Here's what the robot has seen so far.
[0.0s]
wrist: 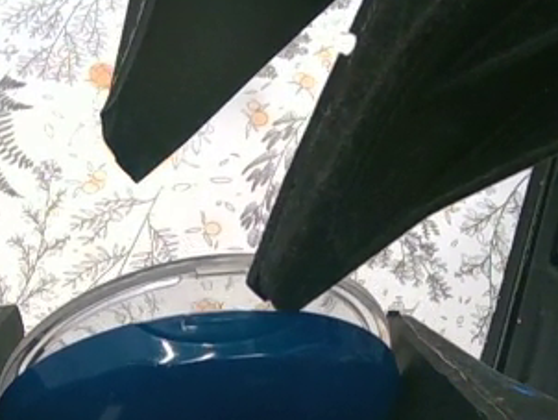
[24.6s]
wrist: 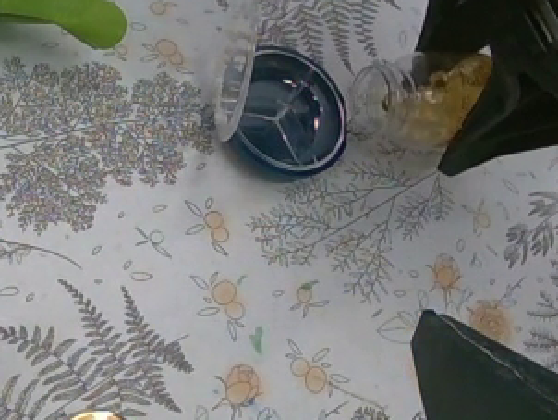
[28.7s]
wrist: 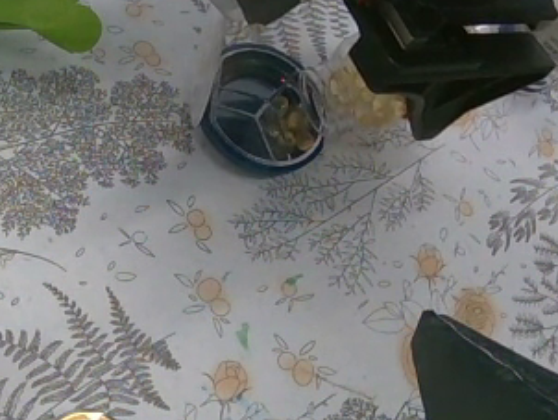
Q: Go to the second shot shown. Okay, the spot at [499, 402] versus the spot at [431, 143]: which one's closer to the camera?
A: The spot at [499, 402]
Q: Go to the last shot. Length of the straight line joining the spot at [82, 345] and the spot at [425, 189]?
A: 0.219 m
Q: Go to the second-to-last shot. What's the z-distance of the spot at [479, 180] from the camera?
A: 0.443 m
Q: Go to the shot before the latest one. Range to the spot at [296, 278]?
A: 0.364 m
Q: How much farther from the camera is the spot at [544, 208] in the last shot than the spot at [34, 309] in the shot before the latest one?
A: 0.164 m
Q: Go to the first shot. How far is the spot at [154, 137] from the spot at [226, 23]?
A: 0.025 m
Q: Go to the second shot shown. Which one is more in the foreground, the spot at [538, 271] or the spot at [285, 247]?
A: The spot at [285, 247]
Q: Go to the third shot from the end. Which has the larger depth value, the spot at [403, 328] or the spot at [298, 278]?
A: The spot at [403, 328]
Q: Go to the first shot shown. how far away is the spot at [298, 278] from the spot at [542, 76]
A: 0.049 m
